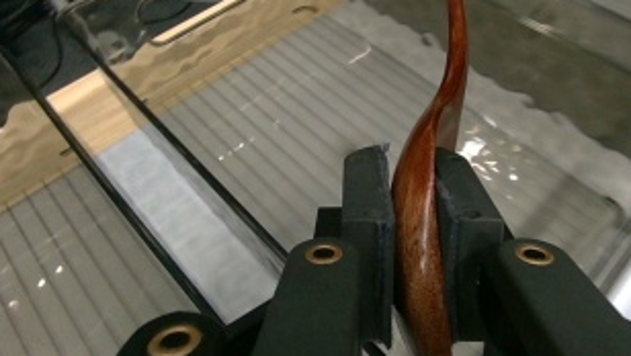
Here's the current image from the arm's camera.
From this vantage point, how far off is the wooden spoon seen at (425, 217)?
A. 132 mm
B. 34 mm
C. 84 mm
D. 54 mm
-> C.
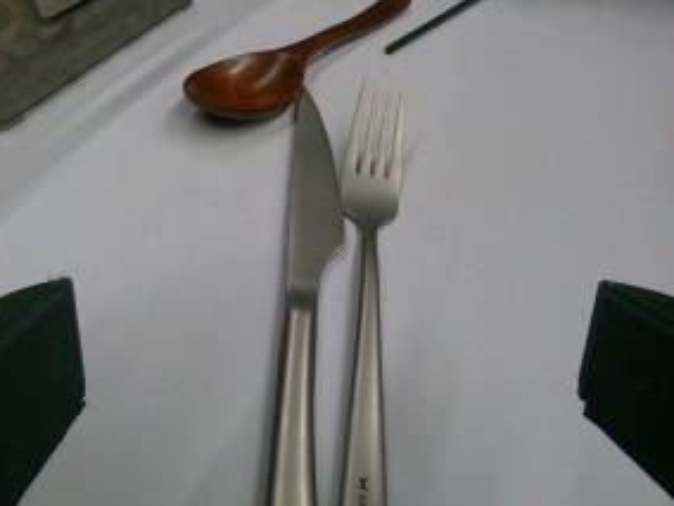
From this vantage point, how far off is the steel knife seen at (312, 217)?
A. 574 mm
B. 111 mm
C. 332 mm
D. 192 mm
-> D.
